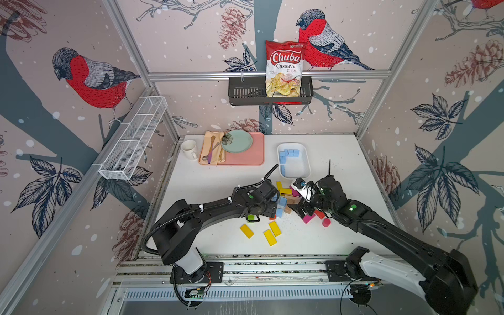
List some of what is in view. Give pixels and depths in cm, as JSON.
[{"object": "yellow block", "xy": [271, 239], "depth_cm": 82.6}, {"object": "yellow block", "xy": [276, 230], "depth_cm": 85.0}, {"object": "purple handled spoon", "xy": [213, 137], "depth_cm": 121.1}, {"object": "yellow block", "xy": [249, 234], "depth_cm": 83.9}]
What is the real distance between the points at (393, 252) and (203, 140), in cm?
103.6
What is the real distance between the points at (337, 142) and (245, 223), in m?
0.757
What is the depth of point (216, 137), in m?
1.207
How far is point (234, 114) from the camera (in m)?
1.141
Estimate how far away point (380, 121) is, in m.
1.050
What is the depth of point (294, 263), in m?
0.776
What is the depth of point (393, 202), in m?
0.976
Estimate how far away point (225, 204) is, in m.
0.545
